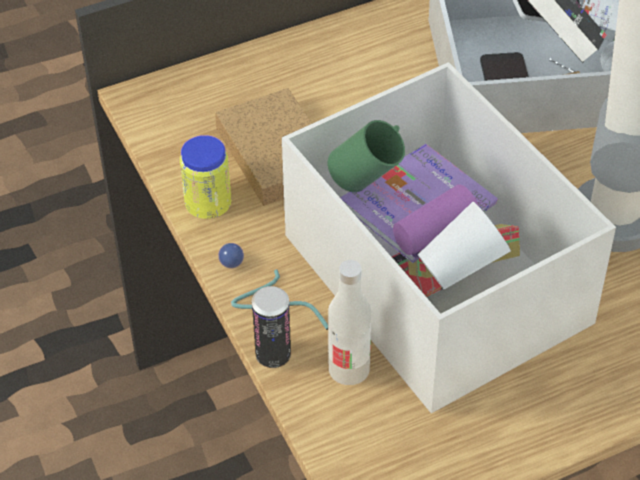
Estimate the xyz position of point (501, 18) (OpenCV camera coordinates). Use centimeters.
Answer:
(32.7, -39.9, 267.7)

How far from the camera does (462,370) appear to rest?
6.868 ft

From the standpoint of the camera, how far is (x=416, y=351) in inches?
81.79

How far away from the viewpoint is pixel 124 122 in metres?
2.517

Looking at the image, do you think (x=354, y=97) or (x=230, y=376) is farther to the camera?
(x=230, y=376)

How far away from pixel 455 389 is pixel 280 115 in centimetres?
60.2

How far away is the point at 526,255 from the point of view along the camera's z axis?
231.4 centimetres

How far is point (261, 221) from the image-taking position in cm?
236.9

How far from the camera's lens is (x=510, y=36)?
8.679 feet

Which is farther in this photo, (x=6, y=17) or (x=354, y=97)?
(x=6, y=17)

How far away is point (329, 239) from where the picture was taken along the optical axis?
7.180 feet

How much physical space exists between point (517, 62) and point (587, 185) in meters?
0.326

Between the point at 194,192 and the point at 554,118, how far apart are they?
0.619 m

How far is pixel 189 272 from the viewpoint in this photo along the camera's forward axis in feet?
9.980

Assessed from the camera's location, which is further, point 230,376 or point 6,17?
point 6,17

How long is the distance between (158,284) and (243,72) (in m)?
0.608

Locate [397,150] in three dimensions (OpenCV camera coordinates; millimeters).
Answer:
(113, -130, 2161)
